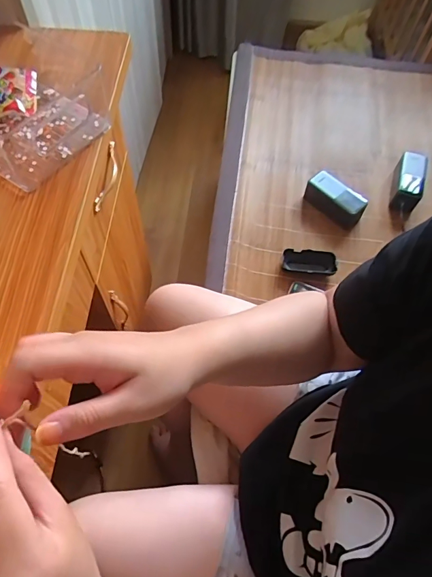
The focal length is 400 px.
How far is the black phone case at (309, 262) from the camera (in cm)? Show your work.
Edge pixels: (282, 259), (337, 264)
Real size ≈ 11.7 cm
Size in pixels = √((337 - 282)² + (264 - 259)²) = 55 px
Distance = focal length · real size / size in pixels = 400 · 11.7 / 55 = 85.1 cm
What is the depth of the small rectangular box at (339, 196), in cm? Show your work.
Edge pixels: (308, 181), (360, 218)
Real size ≈ 14.8 cm
Size in pixels = √((360 - 308)² + (218 - 181)²) = 64 px
Distance = focal length · real size / size in pixels = 400 · 14.8 / 64 = 92.5 cm
